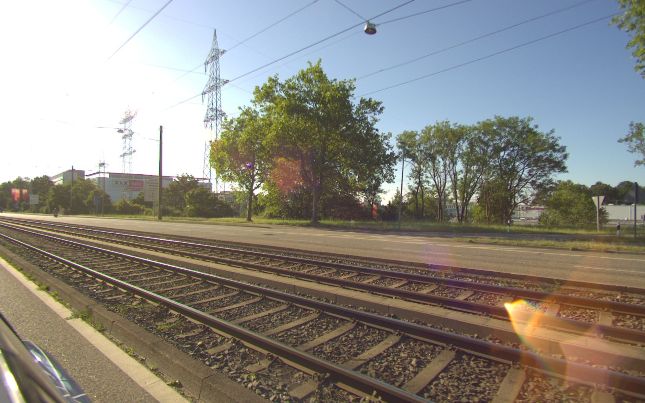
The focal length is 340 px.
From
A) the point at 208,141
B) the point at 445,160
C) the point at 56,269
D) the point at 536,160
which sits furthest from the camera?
the point at 445,160

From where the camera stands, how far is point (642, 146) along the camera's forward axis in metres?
49.3

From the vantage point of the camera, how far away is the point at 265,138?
29.1 m

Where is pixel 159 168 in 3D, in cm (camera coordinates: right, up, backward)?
(-2031, 397, -4299)

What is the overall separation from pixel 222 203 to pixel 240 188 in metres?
35.1

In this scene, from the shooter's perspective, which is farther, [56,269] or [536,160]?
[536,160]

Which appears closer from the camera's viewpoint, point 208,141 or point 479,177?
point 208,141

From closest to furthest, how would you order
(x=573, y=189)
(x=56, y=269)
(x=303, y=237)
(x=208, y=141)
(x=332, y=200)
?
(x=56, y=269) < (x=303, y=237) < (x=208, y=141) < (x=332, y=200) < (x=573, y=189)

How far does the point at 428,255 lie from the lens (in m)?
11.1

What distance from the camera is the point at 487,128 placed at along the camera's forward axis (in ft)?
149

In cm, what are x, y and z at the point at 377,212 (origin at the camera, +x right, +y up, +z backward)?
(899, -171, -5016)

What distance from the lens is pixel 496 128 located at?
48757 millimetres

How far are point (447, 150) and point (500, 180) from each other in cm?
784

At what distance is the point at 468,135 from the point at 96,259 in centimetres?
5060

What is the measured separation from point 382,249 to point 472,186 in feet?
155

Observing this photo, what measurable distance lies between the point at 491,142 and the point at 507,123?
456 centimetres

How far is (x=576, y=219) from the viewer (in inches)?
2508

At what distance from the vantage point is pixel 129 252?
11.6 metres

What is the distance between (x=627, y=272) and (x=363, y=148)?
2009cm

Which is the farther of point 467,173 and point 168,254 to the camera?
point 467,173

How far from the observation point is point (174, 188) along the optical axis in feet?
217

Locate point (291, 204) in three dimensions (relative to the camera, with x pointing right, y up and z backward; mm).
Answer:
(-3637, -568, -45840)

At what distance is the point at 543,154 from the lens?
4211 centimetres
